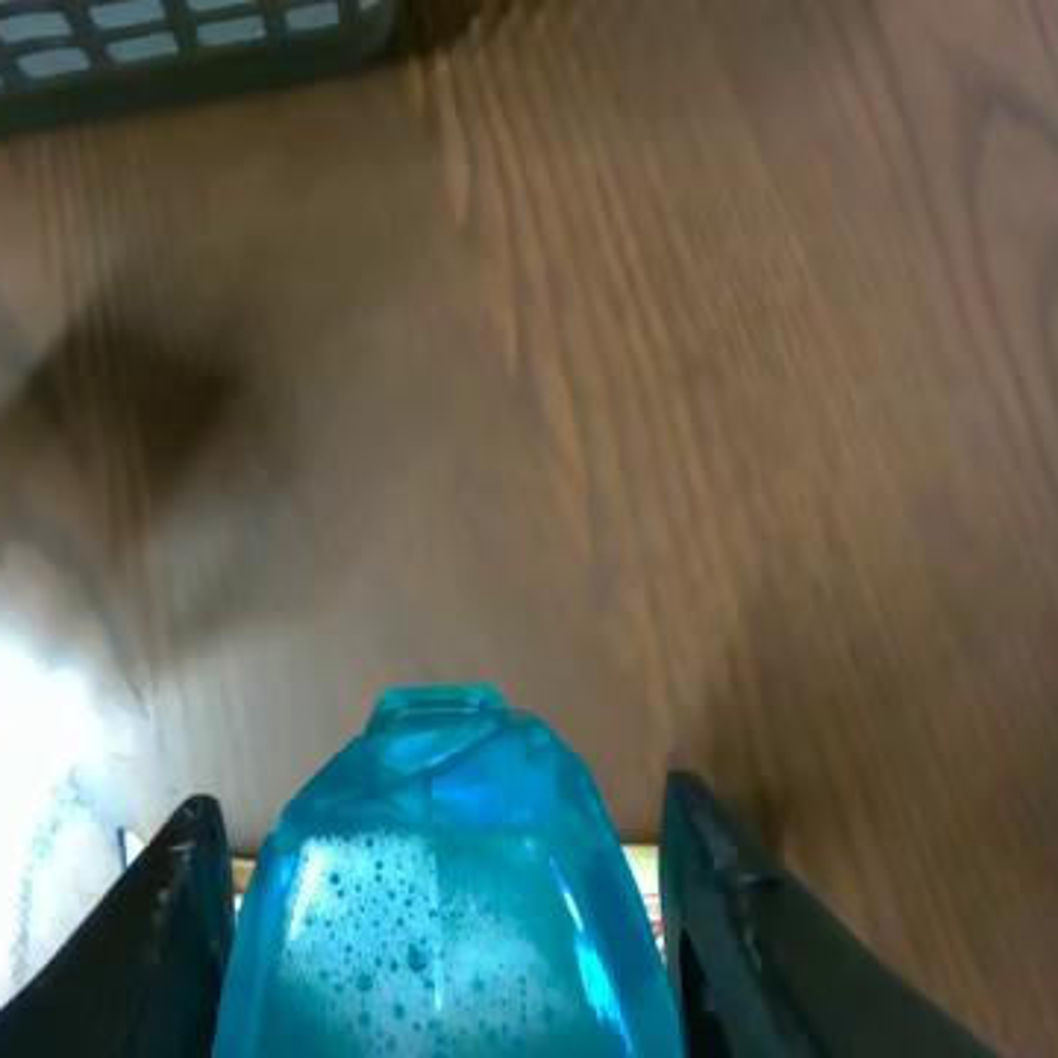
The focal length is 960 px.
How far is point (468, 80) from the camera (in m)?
0.436
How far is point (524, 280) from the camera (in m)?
0.413
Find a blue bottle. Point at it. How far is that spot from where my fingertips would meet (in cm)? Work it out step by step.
Where the fingertips would meet: pixel (421, 874), depth ≈ 9.5 cm
Blue bottle: pixel (442, 930), depth ≈ 7.5 cm
Forward = object depth − fingertip depth = 7.5 − 9.5 = -2.0 cm
Right of the fingertips ≈ 0.2 cm
Down from the fingertips ≈ -0.3 cm
Total distance = √(forward² + right² + down²) = √((-2.0)² + 0.2² + (-0.3)²) = 2.0 cm
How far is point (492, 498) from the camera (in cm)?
39.1
